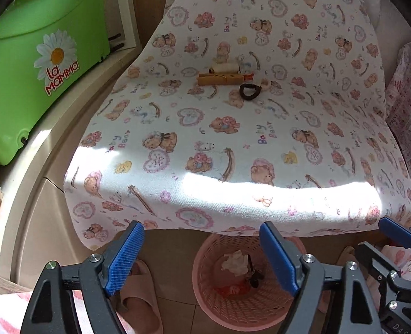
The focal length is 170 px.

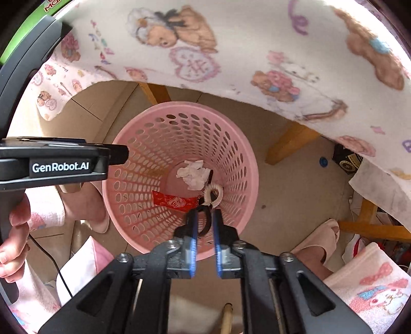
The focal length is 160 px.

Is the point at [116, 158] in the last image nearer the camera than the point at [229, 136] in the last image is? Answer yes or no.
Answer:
yes
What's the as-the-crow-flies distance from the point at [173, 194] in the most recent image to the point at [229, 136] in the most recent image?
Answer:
~25.0 centimetres
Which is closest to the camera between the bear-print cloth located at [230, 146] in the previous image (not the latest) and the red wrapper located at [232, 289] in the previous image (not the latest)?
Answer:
I'd say the bear-print cloth.
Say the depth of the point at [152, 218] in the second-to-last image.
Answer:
16.1 centimetres from the camera.
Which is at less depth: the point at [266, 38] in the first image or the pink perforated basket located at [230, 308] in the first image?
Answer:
It looks like the point at [266, 38] in the first image is nearer.
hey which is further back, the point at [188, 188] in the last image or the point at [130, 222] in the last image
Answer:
Looks like the point at [188, 188] in the last image.
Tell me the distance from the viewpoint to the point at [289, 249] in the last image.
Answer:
About 38.8 centimetres from the camera.
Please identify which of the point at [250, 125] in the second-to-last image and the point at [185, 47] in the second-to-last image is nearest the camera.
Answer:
Should be the point at [250, 125] in the second-to-last image.
